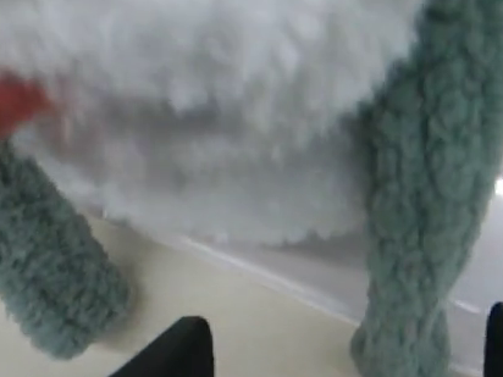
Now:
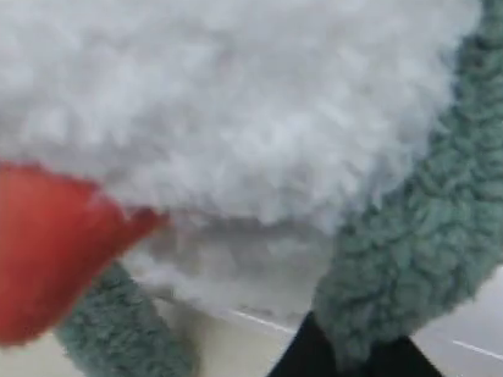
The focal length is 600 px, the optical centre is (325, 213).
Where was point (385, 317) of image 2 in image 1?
moved
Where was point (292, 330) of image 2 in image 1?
[247, 255]
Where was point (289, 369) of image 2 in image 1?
on the gripper
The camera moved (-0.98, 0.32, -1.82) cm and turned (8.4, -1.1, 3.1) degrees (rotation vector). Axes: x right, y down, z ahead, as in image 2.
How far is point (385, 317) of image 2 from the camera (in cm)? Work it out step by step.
In image 1: it moved, so can't triangulate
Depth by eye ≈ 9.6 cm
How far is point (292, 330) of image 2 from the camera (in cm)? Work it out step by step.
In image 1: (247, 255)
Lens distortion: small
Corrected for the turn = (247, 255) rotated by (-8.4, 1.1, -3.1) degrees = (262, 349)
Disparity in x = 262 - 292 = -30 px
Pixels from centre = 262 - 325 = -63 px
Depth = (focal length · move right - pixels from centre · move ahead) / disparity = (600 · (-0.98) - (-63) · (-1.82)) / (-30) = (-588 - 114.66) / (-30) = -702.66 / (-30) = 23.4 cm
